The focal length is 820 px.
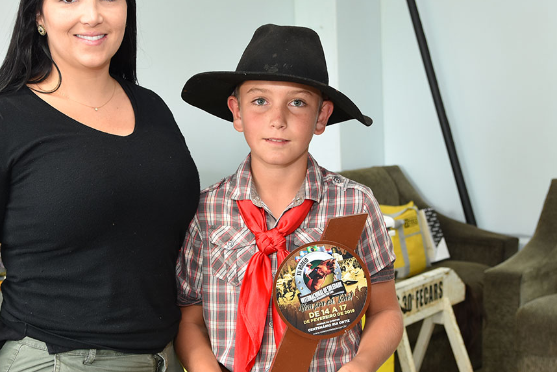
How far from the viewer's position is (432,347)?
11.4 feet

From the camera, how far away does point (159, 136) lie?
4.27ft

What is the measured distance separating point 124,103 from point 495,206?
3342mm

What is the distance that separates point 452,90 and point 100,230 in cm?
356

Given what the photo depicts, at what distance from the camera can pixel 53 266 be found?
3.82ft

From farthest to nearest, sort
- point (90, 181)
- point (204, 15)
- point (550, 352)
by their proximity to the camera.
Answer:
point (204, 15)
point (550, 352)
point (90, 181)

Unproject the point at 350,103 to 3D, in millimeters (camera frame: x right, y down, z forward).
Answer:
(119, -137, 1400)

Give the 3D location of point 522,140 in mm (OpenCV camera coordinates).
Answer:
(1222, -225, 4267)

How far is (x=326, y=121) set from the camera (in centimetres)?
147

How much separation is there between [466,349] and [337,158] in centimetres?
122

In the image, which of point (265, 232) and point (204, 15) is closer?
point (265, 232)

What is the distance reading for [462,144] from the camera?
4470 mm

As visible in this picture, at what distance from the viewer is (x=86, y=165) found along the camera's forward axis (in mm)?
1169

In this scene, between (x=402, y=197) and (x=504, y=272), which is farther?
(x=402, y=197)

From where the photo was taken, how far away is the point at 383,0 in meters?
4.67

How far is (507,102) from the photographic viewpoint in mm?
4299

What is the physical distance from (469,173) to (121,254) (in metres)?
3.49

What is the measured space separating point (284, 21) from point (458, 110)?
1.04 m

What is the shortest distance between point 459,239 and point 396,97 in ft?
3.16

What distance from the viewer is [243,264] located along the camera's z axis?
1351mm

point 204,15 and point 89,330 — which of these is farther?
point 204,15

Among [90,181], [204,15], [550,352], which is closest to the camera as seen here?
[90,181]

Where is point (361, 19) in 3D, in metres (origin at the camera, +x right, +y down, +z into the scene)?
(0.44, -0.89, 4.51)
